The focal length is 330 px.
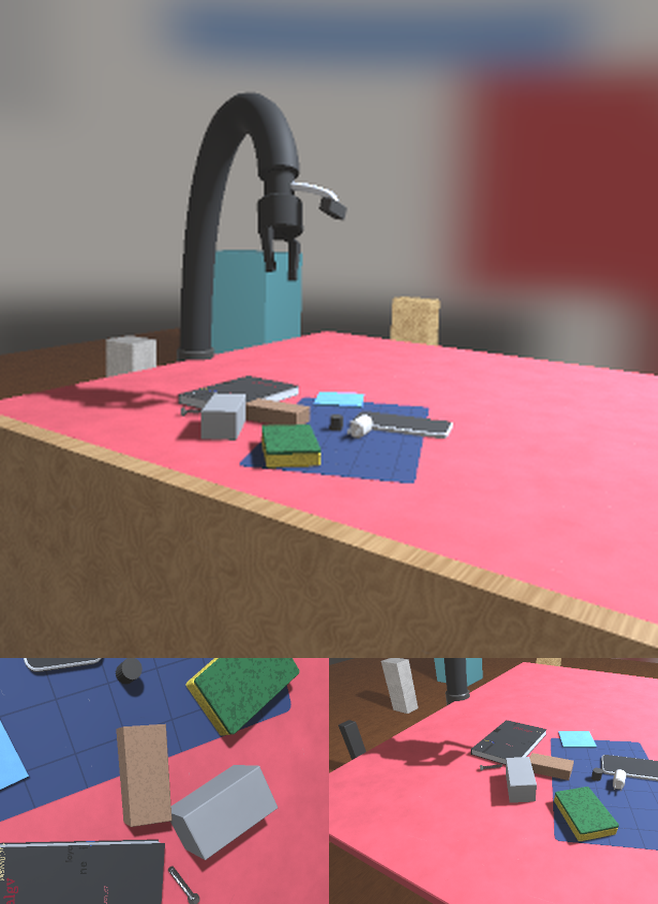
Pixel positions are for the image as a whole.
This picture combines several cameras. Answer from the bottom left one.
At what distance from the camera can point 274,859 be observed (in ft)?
1.466

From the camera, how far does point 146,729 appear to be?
13.08 inches

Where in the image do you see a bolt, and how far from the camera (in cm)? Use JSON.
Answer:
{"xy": [184, 887], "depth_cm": 38.4}

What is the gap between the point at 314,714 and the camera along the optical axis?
0.455 m

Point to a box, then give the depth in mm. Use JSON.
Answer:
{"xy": [144, 775], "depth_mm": 335}

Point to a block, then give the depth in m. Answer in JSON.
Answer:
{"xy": [222, 810], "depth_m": 0.354}

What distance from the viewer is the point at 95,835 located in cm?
34.5

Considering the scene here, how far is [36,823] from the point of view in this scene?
31.9cm

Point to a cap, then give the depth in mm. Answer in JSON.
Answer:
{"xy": [128, 670], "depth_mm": 325}
